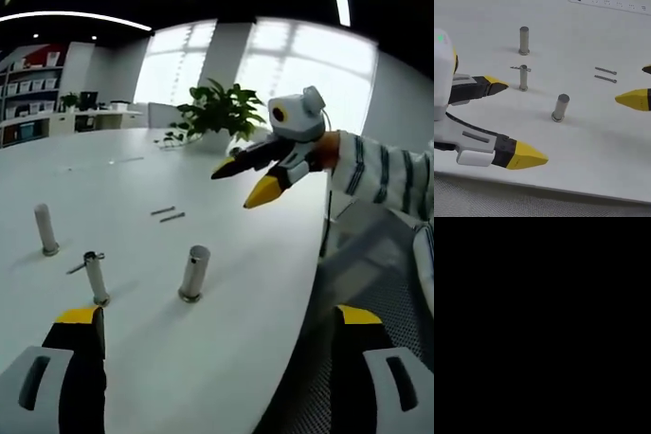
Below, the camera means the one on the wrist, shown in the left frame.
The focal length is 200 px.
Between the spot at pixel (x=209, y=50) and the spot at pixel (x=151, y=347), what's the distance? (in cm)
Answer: approx 335 cm
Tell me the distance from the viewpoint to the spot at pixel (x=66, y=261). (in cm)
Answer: 19 cm from the camera.
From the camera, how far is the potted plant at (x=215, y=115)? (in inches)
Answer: It's about 32 in away.
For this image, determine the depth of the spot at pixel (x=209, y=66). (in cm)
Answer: The camera is 234 cm from the spot at pixel (x=209, y=66).
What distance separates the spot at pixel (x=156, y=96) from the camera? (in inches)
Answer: About 123 in from the camera.
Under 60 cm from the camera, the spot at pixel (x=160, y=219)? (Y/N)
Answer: Y
